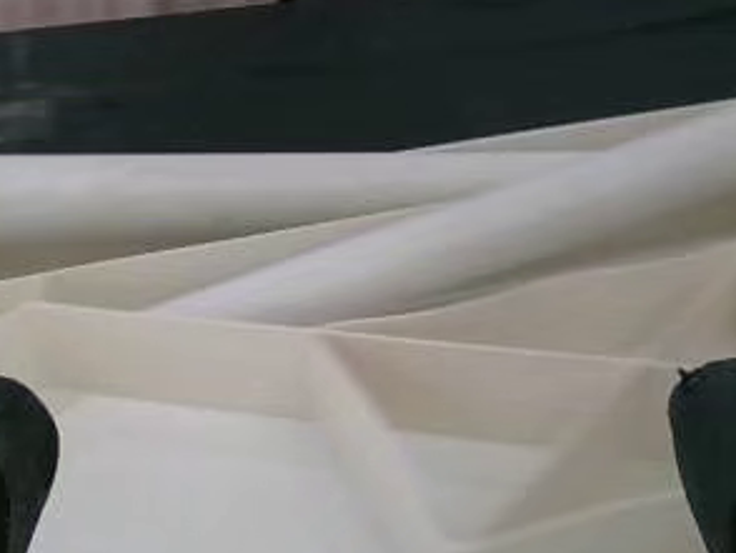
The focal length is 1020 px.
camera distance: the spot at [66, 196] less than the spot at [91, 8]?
Yes.
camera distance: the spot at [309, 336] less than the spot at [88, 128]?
Yes.
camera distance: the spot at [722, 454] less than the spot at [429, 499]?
Yes.
